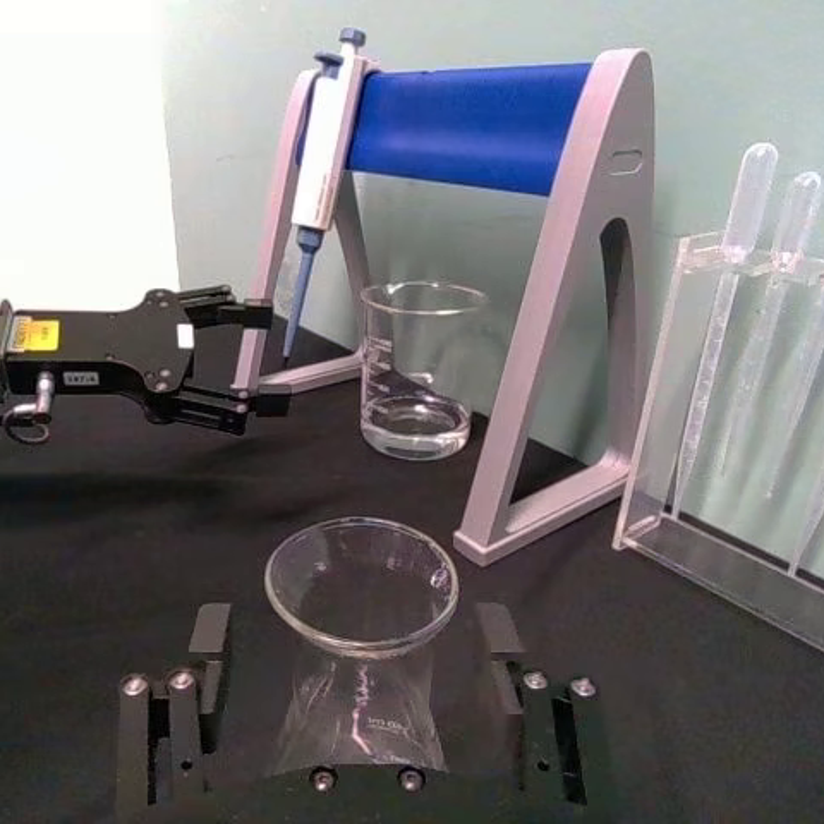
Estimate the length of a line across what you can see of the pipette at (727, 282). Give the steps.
Actual size ≈ 18.5 cm
Opposite edges: (676, 477), (764, 143)
Size in the image = √((764 - 676)² + (477 - 143)²) = 345 px
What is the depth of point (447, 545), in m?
0.414
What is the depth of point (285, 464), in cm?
50.2
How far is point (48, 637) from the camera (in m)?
0.337
